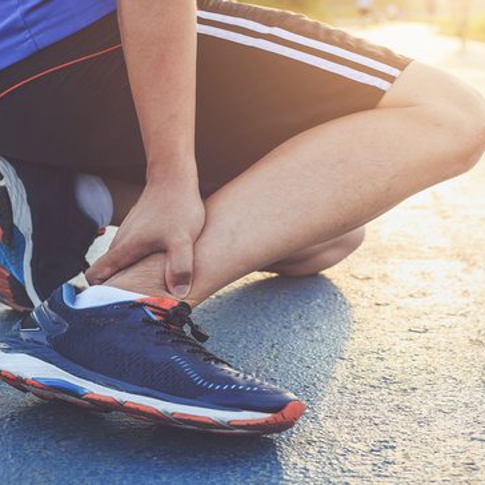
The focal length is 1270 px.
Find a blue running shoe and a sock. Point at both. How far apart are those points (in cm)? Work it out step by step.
Blue running shoe: pixel (137, 367), depth ≈ 113.3 cm
Sock: pixel (104, 296), depth ≈ 118.8 cm
Difference across the image ≈ 7.2 cm
Depth difference = 118.8 − 113.3 = 5.5 cm
Distance = √(difference across the image² + depth difference²) = √(7.2² + 5.5²) = 9.1 cm
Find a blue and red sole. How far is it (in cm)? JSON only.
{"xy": [132, 401], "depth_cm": 110.8}
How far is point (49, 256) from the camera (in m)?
1.414
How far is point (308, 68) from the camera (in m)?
1.308
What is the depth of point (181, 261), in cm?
119.8
